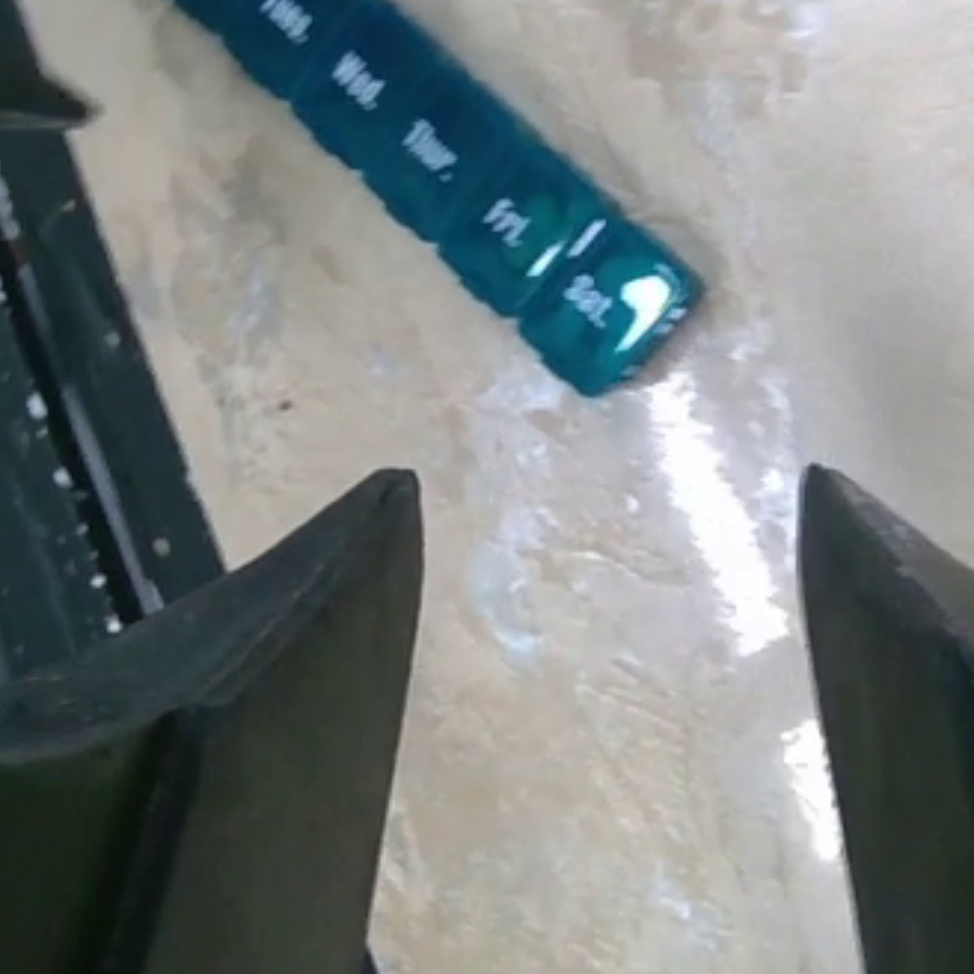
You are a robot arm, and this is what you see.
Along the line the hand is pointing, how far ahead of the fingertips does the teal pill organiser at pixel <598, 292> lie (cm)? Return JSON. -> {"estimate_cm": 10.8}
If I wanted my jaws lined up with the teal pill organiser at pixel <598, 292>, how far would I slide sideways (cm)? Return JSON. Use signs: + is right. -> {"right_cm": -0.3}
